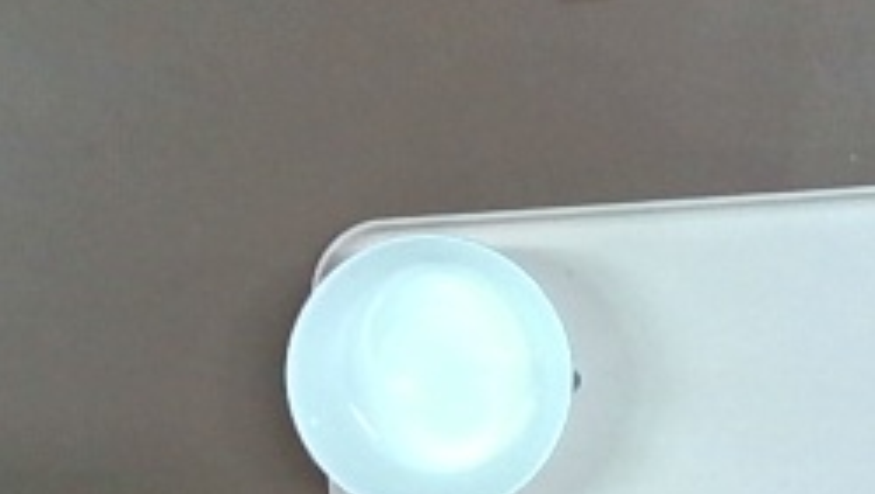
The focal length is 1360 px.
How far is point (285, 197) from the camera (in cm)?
61.3
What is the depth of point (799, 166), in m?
0.615
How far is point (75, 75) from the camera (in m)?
0.605
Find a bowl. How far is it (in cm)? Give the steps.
Pixel: (432, 373)
Endpoints: (288, 376), (572, 376)
Apparent span = 572 - 288 = 284 px
Actual span ≈ 12.0 cm
Distance = focal length · actual span / apparent span = 1360 · 12.0 / 284 = 57.5 cm
